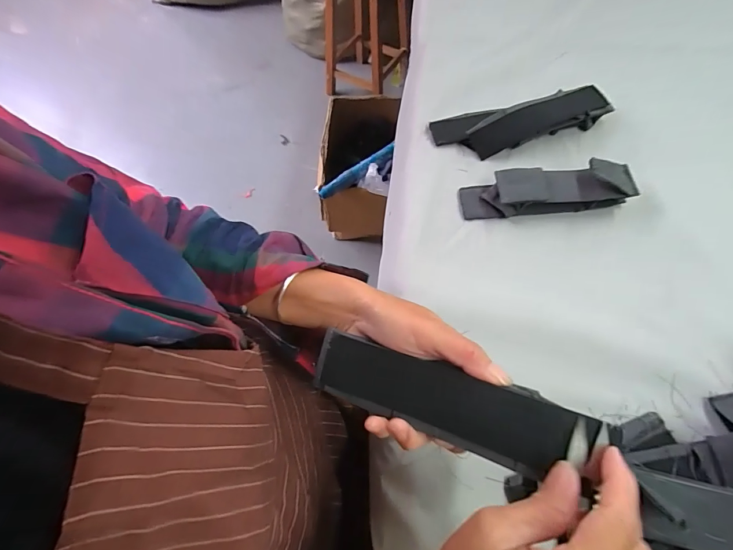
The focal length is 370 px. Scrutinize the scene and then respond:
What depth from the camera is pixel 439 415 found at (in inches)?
9.57

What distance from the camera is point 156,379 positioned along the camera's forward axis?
6.96 inches

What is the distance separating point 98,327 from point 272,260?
0.156 m

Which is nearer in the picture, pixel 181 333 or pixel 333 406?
pixel 181 333

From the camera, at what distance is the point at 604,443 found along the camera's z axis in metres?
0.210

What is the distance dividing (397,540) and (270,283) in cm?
23.2

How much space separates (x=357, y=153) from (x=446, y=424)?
1194 millimetres

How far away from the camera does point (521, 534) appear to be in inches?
7.30

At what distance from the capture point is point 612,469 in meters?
0.193

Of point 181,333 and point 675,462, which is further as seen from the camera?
point 675,462

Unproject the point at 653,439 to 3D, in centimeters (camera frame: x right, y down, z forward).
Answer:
(24.6, 14.1, 31.5)

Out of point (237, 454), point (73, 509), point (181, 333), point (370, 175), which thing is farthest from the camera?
point (370, 175)

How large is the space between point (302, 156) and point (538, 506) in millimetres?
1504

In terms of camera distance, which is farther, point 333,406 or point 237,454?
point 333,406

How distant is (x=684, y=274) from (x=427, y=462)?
330 millimetres

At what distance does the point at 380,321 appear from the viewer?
260 mm

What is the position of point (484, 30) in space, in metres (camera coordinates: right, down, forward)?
(0.190, -0.391, 0.589)

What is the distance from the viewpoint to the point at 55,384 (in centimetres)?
14.5

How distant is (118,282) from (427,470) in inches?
10.98

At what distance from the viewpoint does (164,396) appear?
181mm

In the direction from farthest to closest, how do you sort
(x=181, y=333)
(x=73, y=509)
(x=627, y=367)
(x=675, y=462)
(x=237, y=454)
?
(x=627, y=367) → (x=675, y=462) → (x=237, y=454) → (x=181, y=333) → (x=73, y=509)

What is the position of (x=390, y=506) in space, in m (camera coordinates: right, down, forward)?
(0.020, 0.195, 0.310)

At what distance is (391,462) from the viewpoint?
325mm
